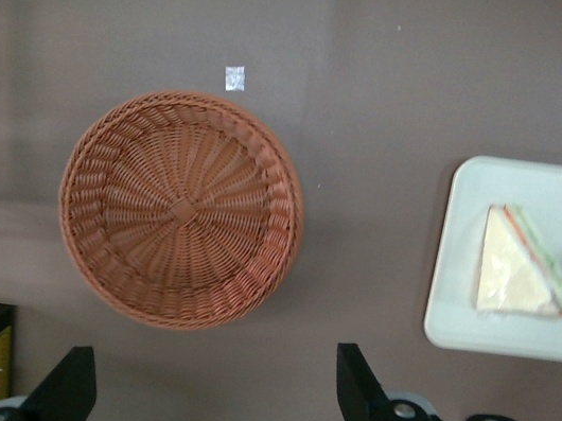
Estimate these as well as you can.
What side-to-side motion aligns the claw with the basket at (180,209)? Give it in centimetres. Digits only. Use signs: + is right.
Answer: -6.9
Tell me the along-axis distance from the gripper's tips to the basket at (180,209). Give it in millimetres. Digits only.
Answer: 381
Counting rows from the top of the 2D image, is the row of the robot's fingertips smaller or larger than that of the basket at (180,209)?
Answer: larger
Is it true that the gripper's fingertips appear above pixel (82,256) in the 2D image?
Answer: no
